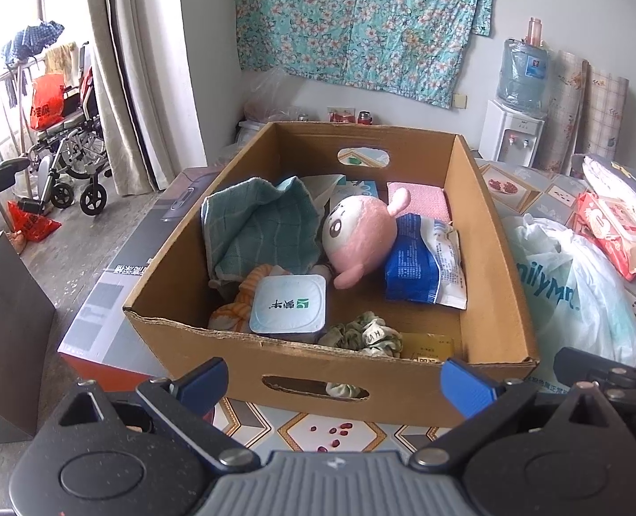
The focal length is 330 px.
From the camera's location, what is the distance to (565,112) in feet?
4.41

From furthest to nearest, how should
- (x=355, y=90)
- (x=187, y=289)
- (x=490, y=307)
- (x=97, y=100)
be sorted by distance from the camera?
(x=355, y=90), (x=97, y=100), (x=187, y=289), (x=490, y=307)

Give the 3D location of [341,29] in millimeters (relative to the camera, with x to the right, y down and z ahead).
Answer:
(109, -1243, 1486)

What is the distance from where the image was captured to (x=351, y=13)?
1.42 metres

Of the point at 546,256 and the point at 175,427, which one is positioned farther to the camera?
the point at 546,256

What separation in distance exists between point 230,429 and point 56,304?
1.29m

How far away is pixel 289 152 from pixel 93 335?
0.42 m

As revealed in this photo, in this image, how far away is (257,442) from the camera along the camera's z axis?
250 mm

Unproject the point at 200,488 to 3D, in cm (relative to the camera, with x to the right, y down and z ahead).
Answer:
(-2.2, 4.1, 4.7)

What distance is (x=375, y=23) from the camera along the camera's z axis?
1436 mm

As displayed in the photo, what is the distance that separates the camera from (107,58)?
1.04 m

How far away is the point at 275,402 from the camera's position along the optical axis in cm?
26.4

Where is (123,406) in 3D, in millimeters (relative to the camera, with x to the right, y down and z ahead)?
(-58, 42, 79)

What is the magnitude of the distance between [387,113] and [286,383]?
1867mm

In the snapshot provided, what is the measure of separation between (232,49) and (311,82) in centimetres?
50.5

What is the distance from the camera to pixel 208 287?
32.6 cm

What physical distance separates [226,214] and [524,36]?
6.364 feet

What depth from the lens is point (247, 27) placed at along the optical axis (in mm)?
1527

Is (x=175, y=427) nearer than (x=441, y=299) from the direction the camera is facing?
Yes

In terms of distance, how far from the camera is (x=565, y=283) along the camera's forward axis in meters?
0.25

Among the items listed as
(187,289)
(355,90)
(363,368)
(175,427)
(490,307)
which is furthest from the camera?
(355,90)

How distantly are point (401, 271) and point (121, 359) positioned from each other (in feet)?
1.21

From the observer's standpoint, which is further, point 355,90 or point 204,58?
point 355,90
